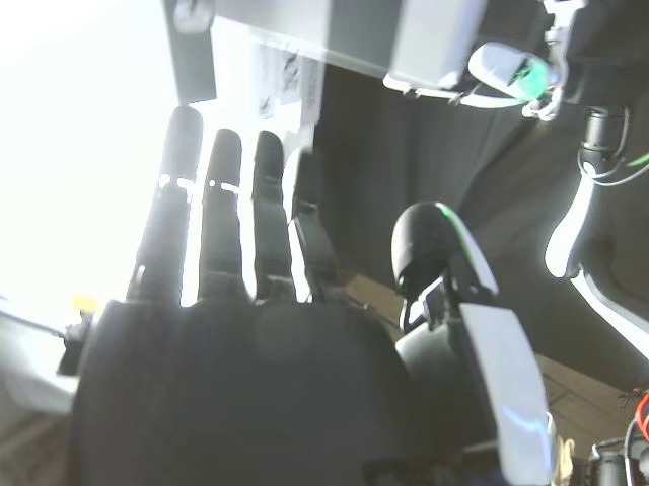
The estimated depth of the point at 607,79 from the camera is three hundred seventy-two millimetres.
Along the optical axis, the point at 624,23 is offset behind the point at 304,111 by one hundred fifty-six millimetres.
The point at 304,111 lies at a distance from the point at 620,92 of about four hundred two millimetres.
The point at 291,108 is at a depth of two hundred ninety-one millimetres.
The point at 291,108 lies at a distance from the point at 630,67 of about four hundred twenty-two millimetres.
